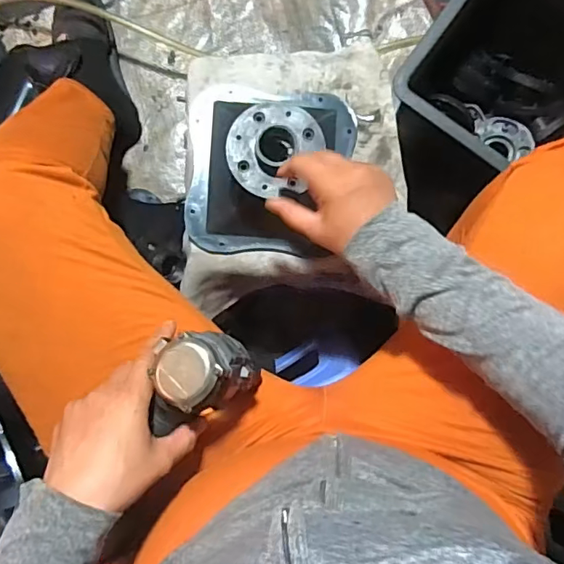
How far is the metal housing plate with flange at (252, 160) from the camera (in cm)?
54.3
